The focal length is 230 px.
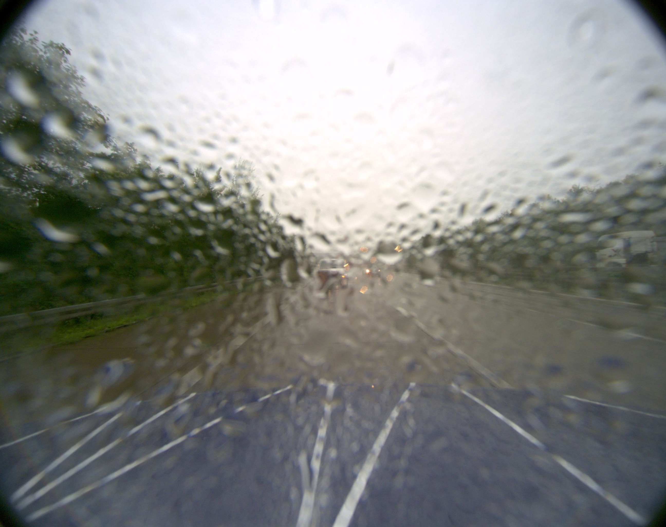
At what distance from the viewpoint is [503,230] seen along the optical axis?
53.3 meters

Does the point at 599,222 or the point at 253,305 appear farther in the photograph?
the point at 599,222

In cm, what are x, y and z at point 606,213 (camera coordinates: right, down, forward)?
(3743, -728, 3221)

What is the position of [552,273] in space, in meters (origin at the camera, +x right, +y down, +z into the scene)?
(11.07, 0.36, 11.85)

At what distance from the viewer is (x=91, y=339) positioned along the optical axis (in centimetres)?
546

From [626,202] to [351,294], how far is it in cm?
4040

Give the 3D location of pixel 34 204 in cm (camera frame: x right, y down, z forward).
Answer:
(-1161, -236, 905)

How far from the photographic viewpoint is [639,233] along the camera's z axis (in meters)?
17.6

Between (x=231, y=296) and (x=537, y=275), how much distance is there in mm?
16493

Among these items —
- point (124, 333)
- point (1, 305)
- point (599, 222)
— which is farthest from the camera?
point (599, 222)

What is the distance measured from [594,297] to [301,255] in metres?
62.4

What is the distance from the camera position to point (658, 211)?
86.7ft

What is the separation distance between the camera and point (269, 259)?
36626 mm

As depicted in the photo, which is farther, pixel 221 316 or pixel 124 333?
pixel 221 316

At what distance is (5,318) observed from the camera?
22.3ft

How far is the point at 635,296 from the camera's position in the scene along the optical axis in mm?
8303

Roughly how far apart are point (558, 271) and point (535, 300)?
5801 mm

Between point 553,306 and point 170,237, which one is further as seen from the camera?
point 170,237

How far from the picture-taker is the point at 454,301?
8.82 metres

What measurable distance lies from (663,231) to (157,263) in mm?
33675

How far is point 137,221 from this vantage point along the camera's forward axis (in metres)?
12.3

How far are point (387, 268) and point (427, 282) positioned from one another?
36412mm

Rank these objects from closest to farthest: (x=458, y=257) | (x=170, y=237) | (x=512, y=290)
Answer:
(x=512, y=290) < (x=170, y=237) < (x=458, y=257)
